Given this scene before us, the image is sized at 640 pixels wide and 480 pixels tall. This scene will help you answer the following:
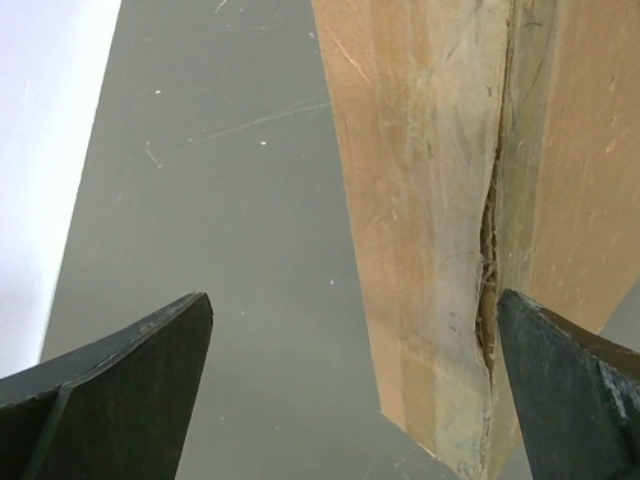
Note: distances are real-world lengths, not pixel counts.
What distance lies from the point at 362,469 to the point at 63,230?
0.521 m

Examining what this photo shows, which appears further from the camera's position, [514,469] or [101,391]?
[514,469]

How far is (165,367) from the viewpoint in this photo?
118 mm

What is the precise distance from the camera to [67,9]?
0.656m

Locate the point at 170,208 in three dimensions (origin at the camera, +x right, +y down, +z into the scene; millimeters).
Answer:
(-167, -35, 569)

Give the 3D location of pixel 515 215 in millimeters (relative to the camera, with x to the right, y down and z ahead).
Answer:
(54, -7, 134)

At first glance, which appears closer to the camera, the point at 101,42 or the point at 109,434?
the point at 109,434

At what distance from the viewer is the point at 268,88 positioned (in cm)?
50.3

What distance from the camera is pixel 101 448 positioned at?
0.295 feet

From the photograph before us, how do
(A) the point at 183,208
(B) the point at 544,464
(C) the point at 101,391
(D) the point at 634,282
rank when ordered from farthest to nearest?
(A) the point at 183,208 > (D) the point at 634,282 > (B) the point at 544,464 > (C) the point at 101,391

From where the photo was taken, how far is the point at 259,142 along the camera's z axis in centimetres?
50.3

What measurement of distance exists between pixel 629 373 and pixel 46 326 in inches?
29.42

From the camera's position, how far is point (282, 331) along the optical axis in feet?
1.523

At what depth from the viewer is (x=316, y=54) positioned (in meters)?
0.475

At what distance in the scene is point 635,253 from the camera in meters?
0.287

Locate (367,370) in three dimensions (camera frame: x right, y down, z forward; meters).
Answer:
(0.039, 0.108, 0.411)

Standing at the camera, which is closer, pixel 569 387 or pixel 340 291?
pixel 569 387

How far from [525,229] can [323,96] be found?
352 mm

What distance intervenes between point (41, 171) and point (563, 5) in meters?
0.707

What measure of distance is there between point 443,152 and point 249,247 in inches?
14.88

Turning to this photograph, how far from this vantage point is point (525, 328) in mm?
122

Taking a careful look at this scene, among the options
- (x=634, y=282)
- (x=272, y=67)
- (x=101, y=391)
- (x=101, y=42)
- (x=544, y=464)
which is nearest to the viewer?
(x=101, y=391)

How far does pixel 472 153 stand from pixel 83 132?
0.675m
